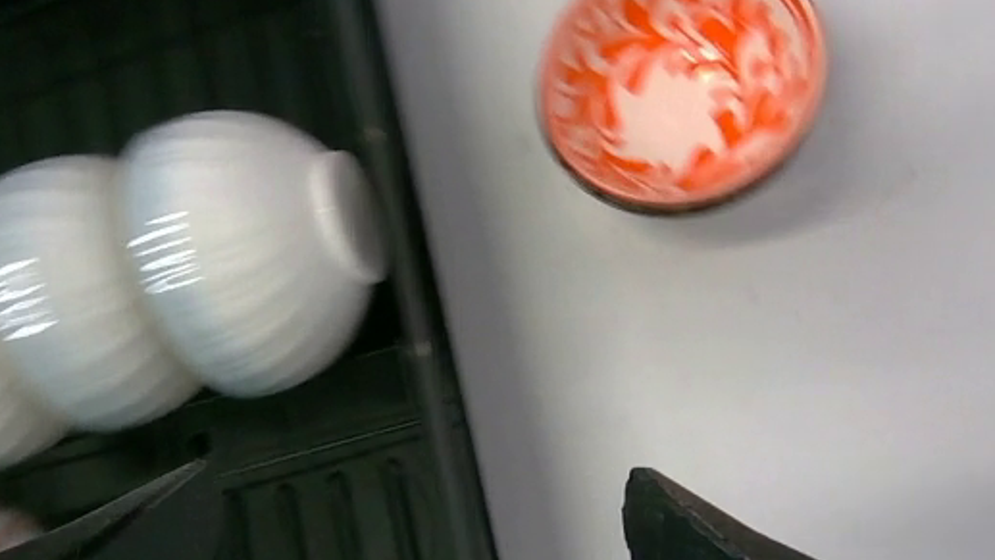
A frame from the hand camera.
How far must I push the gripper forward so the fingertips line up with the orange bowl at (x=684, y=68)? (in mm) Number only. 268
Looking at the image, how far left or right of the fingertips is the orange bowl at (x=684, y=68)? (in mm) right by 118
